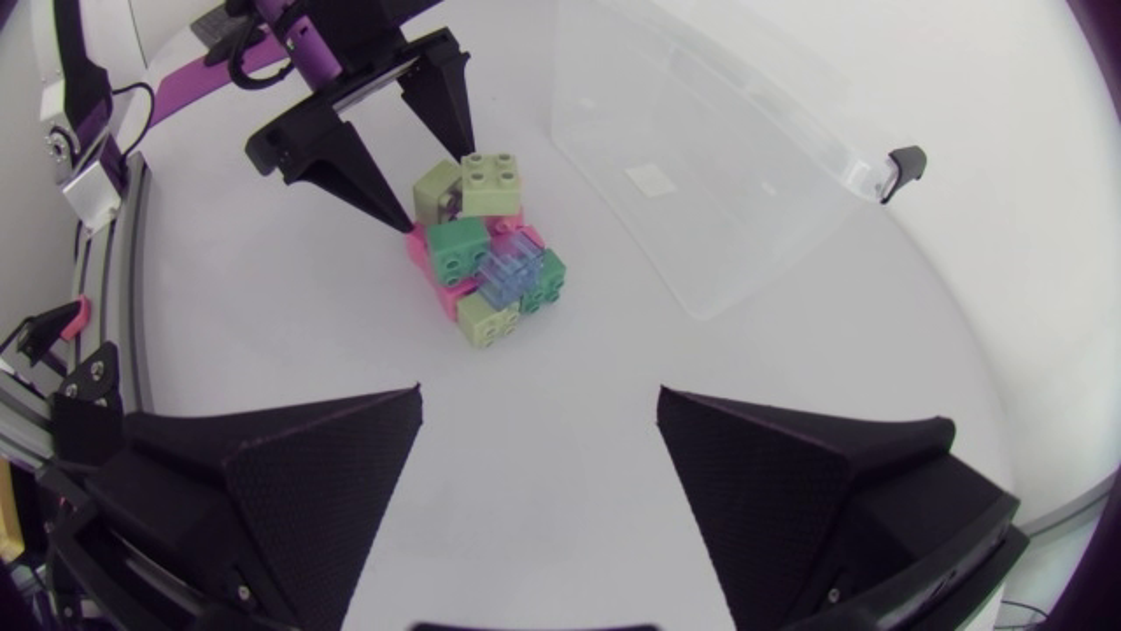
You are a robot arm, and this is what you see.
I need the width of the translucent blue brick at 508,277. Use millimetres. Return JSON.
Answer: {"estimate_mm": 40}
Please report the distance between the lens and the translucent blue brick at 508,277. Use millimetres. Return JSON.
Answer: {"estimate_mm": 209}
